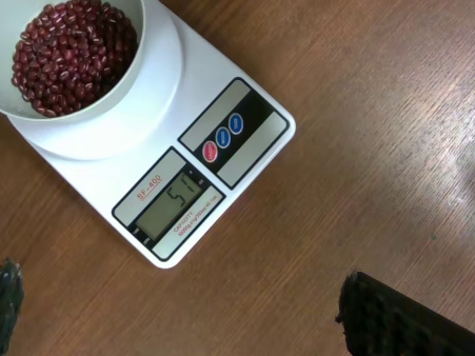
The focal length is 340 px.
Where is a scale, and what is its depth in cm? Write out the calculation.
Location: (161, 161)
Edge pixels: (85, 198), (221, 54)
Size in the image = √((221 − 85)² + (198 − 54)²) = 198 px
Physical size ≈ 15.0 cm
Distance = focal length × physical size / size in the image = 340 × 15.0 / 198 = 25.8 cm
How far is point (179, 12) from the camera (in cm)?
29.6
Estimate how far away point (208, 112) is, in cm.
25.8
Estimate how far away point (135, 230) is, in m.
0.252
